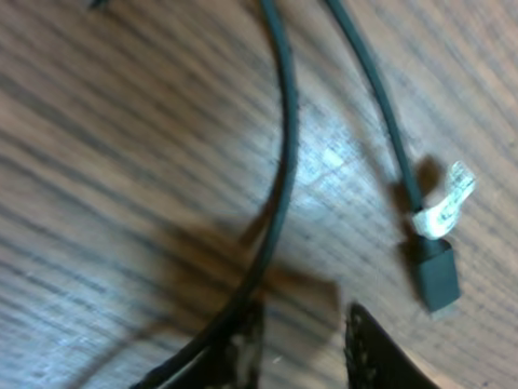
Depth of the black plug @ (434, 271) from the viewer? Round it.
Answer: Depth: 10 cm.
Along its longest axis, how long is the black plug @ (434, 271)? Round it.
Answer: close to 2 cm
